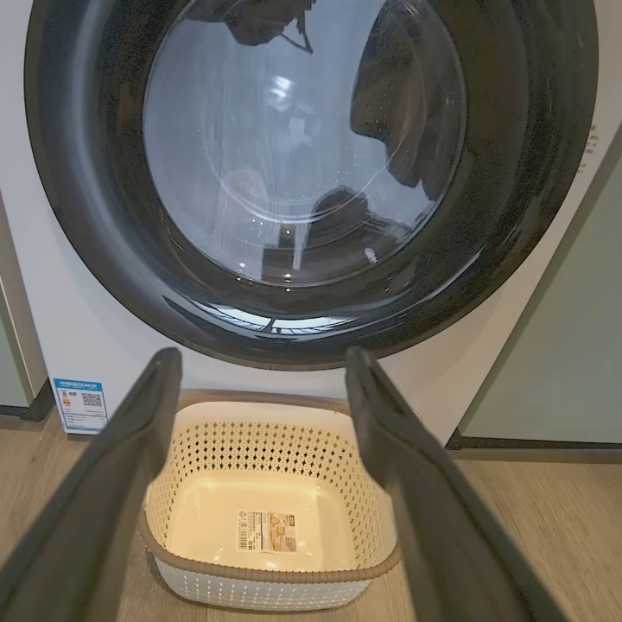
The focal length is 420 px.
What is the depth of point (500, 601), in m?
0.05
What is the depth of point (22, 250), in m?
0.46
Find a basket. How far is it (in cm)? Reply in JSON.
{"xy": [268, 433], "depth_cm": 60.0}
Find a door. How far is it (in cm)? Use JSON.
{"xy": [85, 217], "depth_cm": 39.7}
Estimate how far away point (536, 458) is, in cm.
70.6
